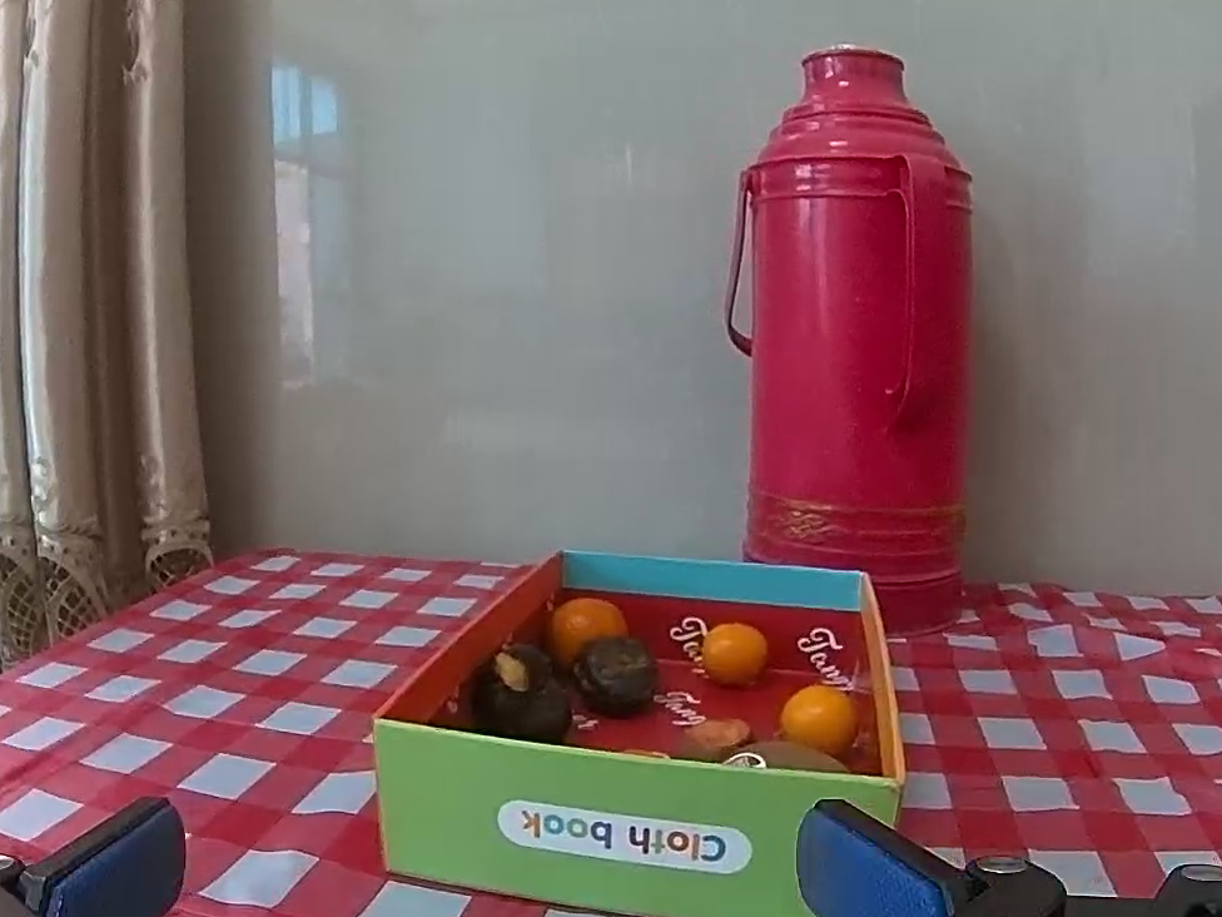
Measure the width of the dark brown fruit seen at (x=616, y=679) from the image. 1.5 inches
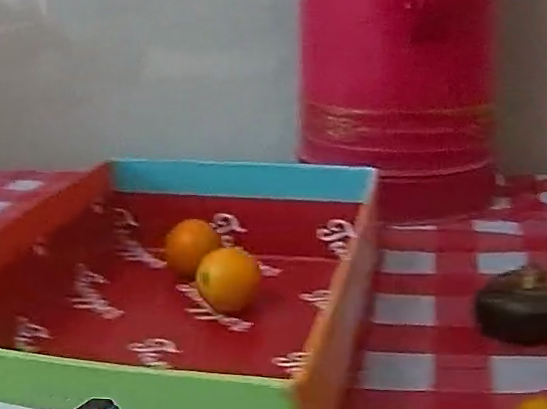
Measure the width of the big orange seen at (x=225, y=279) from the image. 1.2 inches
